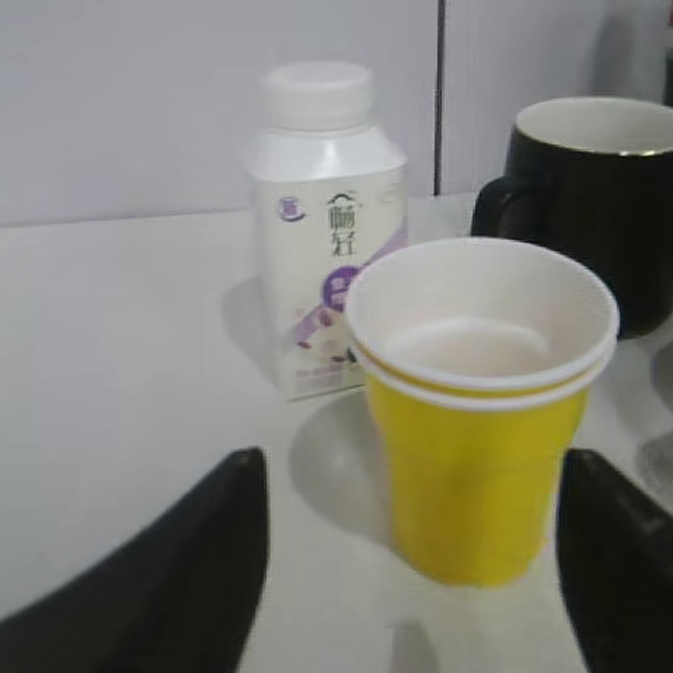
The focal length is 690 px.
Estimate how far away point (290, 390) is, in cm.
27.3
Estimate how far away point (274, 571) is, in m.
0.205
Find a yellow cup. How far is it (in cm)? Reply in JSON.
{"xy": [478, 408], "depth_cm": 15.5}
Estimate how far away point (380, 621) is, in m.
0.190
